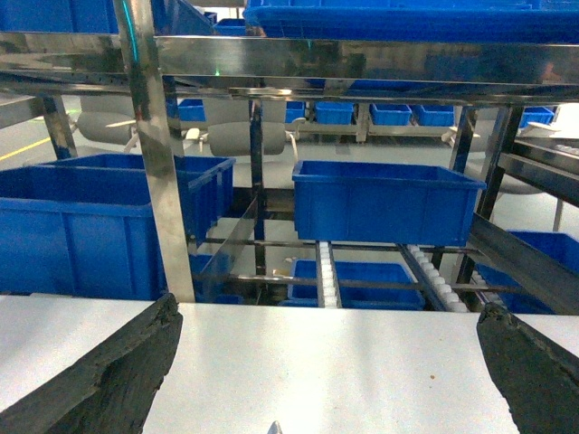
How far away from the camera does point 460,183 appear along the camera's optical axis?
877 mm

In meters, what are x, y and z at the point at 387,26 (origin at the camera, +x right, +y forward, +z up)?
(0.088, 0.360, 0.195)

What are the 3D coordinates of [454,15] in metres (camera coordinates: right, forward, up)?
(0.146, 0.342, 0.196)

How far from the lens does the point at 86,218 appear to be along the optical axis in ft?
1.831

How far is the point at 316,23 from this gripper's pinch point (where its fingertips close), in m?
0.338

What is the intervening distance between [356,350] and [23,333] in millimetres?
433

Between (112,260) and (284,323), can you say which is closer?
(284,323)

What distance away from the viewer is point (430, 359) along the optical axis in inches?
17.47

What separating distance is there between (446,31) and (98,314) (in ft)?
1.794

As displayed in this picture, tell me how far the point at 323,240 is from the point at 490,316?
0.844m

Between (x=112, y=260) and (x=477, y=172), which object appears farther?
(x=477, y=172)

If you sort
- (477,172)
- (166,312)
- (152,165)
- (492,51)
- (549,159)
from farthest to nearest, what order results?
(477,172) > (549,159) > (152,165) > (492,51) > (166,312)

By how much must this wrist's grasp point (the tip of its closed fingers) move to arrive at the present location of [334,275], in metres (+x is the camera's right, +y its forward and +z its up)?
(0.064, 0.653, -0.086)

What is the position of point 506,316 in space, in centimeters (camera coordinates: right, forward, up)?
(5.1, 9.0, -2.3)

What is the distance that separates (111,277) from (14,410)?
59.6 cm

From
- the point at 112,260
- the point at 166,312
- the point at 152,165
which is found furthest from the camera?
the point at 112,260

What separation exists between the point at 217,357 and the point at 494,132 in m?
1.010

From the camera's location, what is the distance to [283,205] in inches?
48.80

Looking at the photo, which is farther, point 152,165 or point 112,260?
point 112,260

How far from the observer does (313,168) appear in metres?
1.134

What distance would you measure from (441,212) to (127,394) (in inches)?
36.26

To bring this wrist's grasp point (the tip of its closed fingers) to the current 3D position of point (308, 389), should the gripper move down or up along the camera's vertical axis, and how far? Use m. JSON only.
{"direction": "down", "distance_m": 0.164}

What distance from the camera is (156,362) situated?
0.085 meters

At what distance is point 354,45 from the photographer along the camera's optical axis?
0.359 m

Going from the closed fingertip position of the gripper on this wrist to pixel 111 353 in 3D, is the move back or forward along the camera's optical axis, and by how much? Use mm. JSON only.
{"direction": "back", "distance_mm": 29}

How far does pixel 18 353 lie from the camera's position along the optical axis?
0.441 m

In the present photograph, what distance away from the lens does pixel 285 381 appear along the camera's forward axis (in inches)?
16.29
